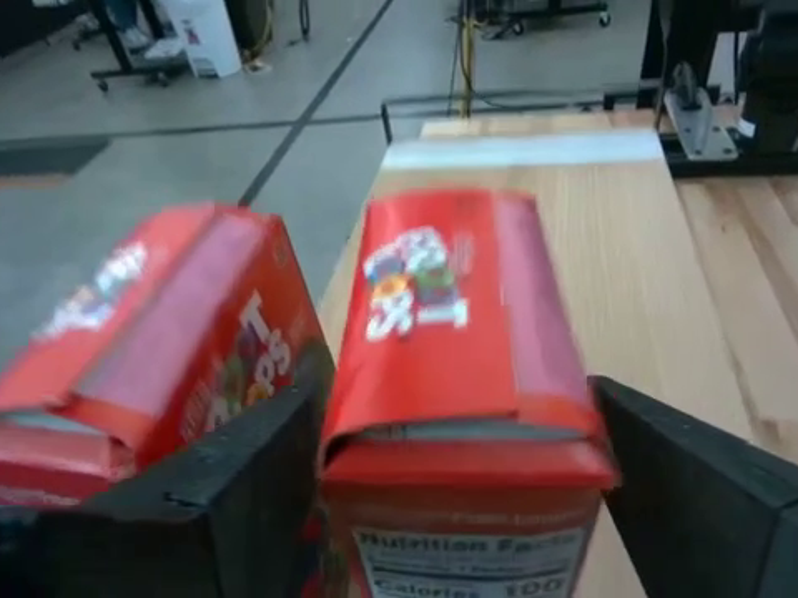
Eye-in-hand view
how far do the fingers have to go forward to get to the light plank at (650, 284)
Counting only the direction the gripper points, the light plank at (650, 284) is ahead of the jaw tips by 16 centimetres.
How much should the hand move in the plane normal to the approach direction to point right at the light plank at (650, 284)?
To line the gripper up with the light plank at (650, 284) in its own frame, it should move 11 centimetres right and 3 centimetres down.
